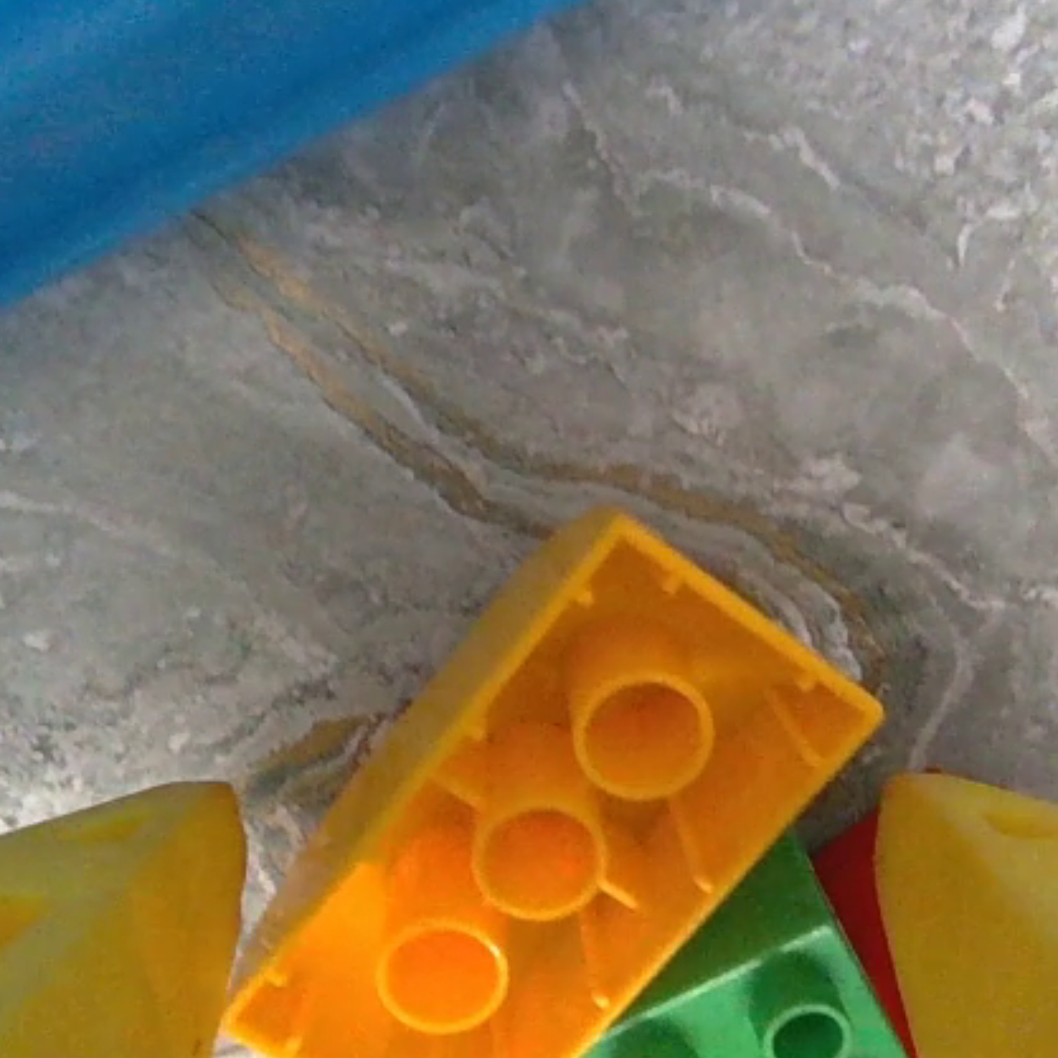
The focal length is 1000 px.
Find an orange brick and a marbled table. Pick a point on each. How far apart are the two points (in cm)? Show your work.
Orange brick: pixel (556, 828), depth ~ 9.7 cm
Marbled table: pixel (1038, 282), depth ~ 10.6 cm
Gap in the image plane ~ 7.5 cm
Depth gap = 10.6 - 9.7 = 0.9 cm
Distance = sqrt(gap in the image plane**2 + depth gap**2) = sqrt(7.5**2 + 0.9**2) = 7.6 cm
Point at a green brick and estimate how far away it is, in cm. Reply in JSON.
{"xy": [764, 1005], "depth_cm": 10.0}
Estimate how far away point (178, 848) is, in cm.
7.9
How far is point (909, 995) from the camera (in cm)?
8.6
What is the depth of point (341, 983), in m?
0.101
